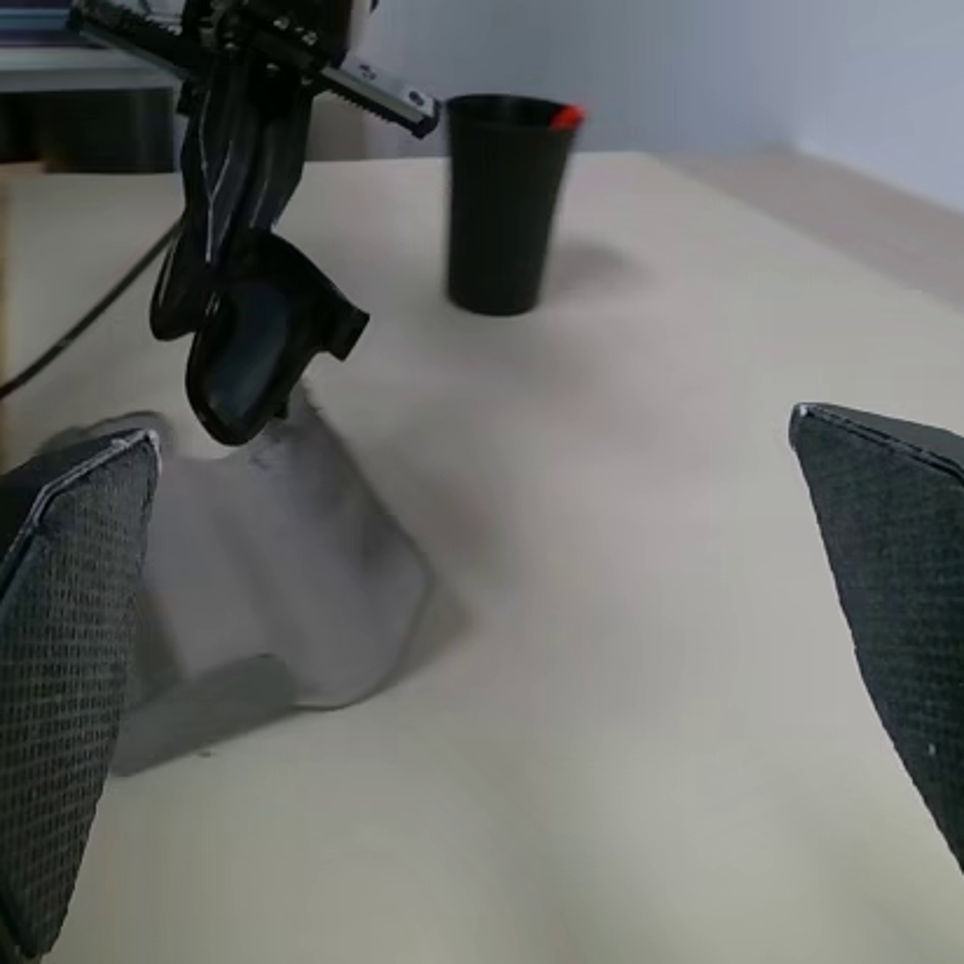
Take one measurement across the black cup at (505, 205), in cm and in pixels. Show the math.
Real size ≈ 5.8 cm
Edges: (452, 205), (555, 205)
Size in the image = 555 - 452 = 103 px
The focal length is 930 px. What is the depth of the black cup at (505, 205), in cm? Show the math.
Depth = focal length × real size / size in the image = 930 × 5.8 / 103 = 52.4 cm
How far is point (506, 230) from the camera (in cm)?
51.6
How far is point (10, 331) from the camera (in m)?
0.536
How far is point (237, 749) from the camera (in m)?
0.271
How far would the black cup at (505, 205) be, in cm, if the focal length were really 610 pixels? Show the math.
Depth = focal length × real size / size in the image = 610 × 5.8 / 103 = 34.3 cm
